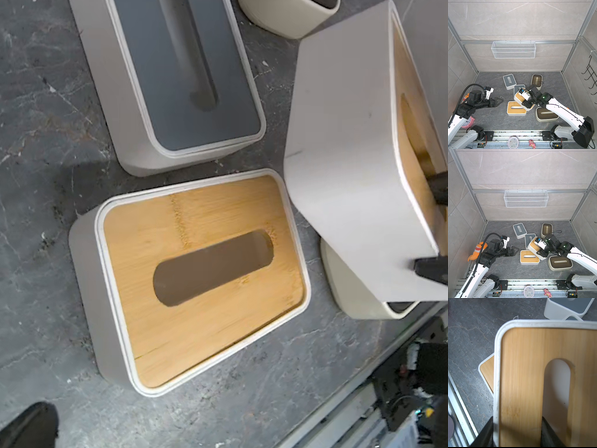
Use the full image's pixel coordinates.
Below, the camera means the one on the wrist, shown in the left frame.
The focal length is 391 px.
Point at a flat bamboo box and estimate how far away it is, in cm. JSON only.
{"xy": [199, 282], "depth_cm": 28.2}
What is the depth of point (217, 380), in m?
0.342
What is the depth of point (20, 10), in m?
0.294
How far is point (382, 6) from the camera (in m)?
0.221
